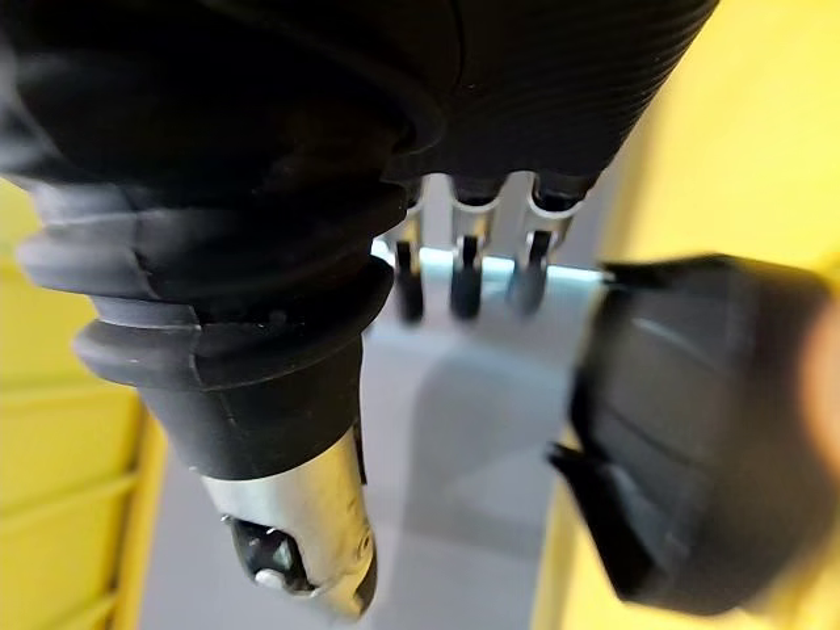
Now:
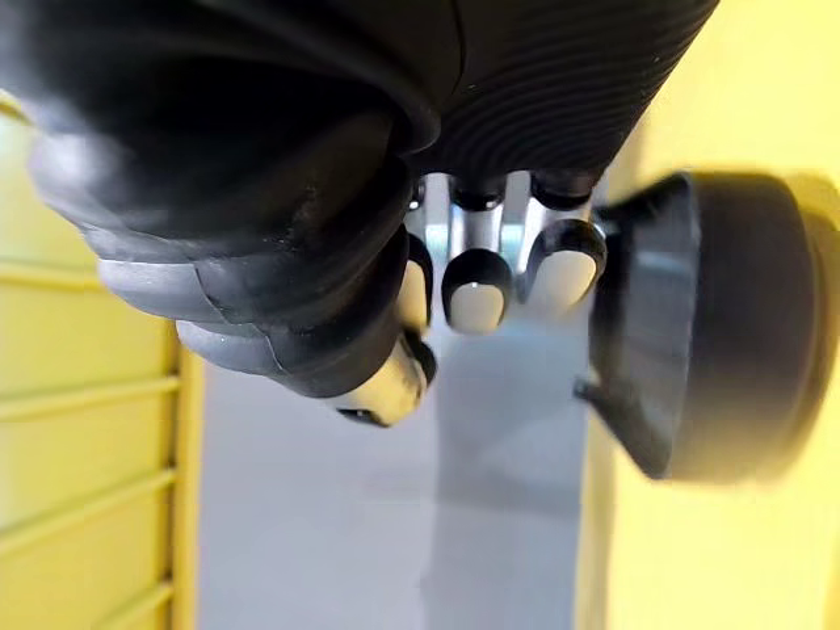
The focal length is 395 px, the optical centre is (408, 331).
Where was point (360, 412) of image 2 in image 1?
on the gripper
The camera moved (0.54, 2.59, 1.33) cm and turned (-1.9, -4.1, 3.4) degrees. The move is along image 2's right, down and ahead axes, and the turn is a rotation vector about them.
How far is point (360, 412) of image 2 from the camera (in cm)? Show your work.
In image 1: it moves with the camera, so can't triangulate
Depth by eye ≈ 10.9 cm
